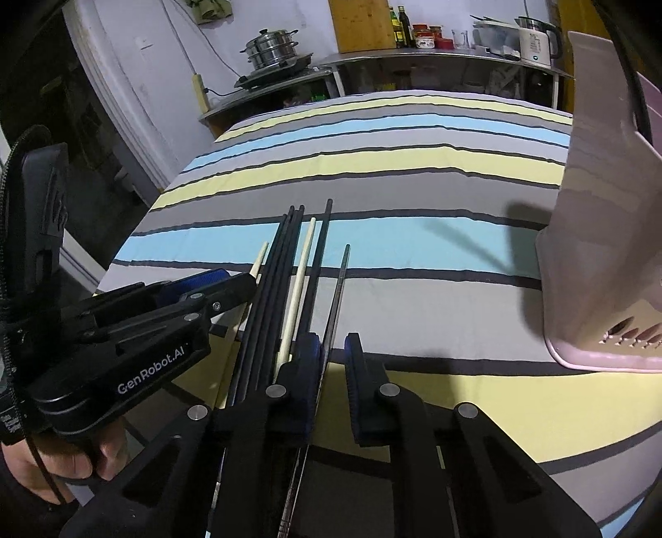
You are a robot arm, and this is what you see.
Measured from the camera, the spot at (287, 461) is 0.098 m away.
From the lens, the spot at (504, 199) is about 0.154 m away.
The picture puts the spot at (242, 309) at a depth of 0.164 m.
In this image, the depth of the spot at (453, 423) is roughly 0.061 m.
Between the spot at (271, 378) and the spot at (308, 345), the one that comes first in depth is the spot at (308, 345).
